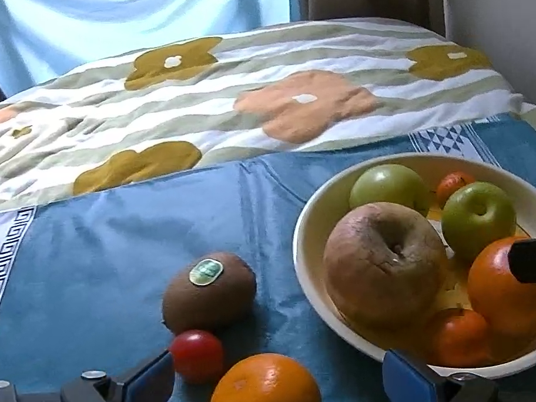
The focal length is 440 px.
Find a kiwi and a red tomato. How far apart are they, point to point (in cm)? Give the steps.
Kiwi: pixel (210, 291), depth ≈ 26.6 cm
Red tomato: pixel (198, 355), depth ≈ 24.9 cm
Offset across the image ≈ 3.7 cm
Depth offset = 26.6 - 24.9 = 1.7 cm
Total distance = √(offset across the image² + depth offset²) = √(3.7² + 1.7²) = 4.1 cm
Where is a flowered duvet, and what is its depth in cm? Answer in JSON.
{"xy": [168, 109], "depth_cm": 92.8}
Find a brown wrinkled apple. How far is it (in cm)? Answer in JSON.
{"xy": [383, 258], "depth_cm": 22.5}
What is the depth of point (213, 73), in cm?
102.6
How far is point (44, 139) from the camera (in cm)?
93.0
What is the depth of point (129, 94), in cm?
104.0
